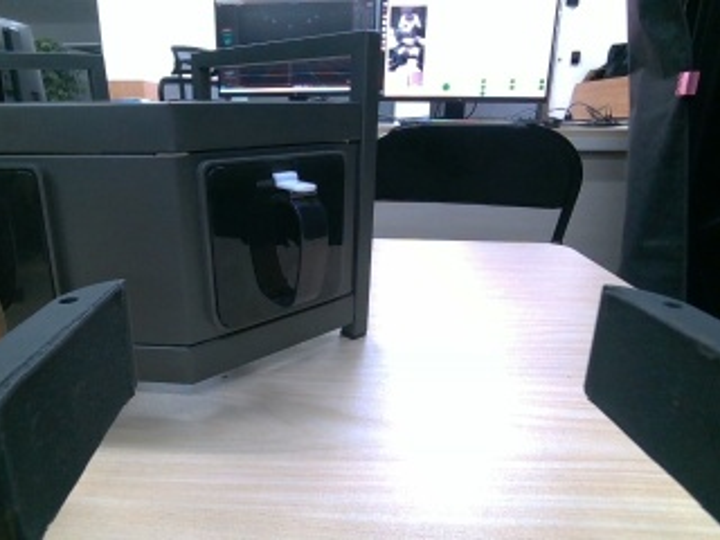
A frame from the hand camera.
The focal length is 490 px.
1. Check whether the spot at (x=118, y=124) lies at a greater depth than the spot at (x=457, y=203). Write 1 for yes and 0 for no.
0
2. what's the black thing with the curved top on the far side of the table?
a chair backrest
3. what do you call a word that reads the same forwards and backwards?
It's called a palindrome.
4. How far back from the lens is the spot at (x=111, y=52)?
3.83 metres
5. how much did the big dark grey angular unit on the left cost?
Can't tell its price from a photo.
6. Note to self: check how much farther the spot at (x=604, y=172) is from the camera than the spot at (x=491, y=417).
1.27 metres
7. Taking depth into account, what's the distance between the spot at (x=500, y=41) and the spot at (x=118, y=124)?
1.84 metres
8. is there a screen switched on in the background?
Yes, there's a lit screen at the back.
